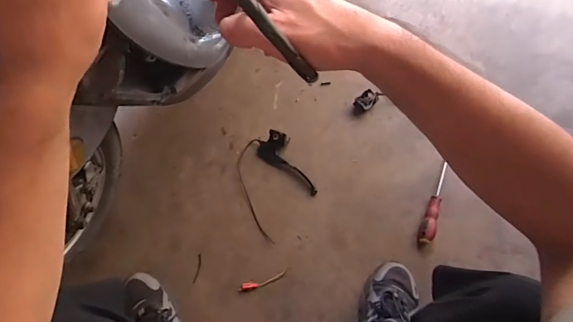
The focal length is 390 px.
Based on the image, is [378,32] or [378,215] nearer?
[378,32]

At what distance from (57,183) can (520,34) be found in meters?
1.268

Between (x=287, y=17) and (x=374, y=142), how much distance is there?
724mm

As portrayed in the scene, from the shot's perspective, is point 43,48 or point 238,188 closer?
point 43,48

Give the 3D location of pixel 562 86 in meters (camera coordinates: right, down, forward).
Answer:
(0.769, -0.209, 1.100)

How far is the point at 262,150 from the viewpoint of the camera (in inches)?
37.10

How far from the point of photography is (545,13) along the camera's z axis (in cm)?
118.5

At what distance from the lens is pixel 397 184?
0.927 m

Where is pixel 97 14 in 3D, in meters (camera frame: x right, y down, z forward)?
(-0.110, -0.085, 0.230)

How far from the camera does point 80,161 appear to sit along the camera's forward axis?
0.531 m

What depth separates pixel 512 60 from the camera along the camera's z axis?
3.645 feet

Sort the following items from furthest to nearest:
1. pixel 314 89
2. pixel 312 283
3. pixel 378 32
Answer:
pixel 314 89 → pixel 312 283 → pixel 378 32

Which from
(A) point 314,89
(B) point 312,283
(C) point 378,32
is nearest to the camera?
(C) point 378,32

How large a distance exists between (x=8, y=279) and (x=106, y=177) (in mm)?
568

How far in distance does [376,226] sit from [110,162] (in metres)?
0.584

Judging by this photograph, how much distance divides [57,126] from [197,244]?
26.11 inches

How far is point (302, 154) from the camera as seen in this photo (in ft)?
3.116

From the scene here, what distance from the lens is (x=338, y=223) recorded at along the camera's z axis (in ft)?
2.933

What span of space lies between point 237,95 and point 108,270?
0.502 metres

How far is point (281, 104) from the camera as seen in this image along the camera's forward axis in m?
1.002

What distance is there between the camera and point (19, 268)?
0.846 ft

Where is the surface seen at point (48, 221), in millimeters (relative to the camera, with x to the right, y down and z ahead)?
(-165, 42, 273)

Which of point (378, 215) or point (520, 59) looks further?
point (520, 59)
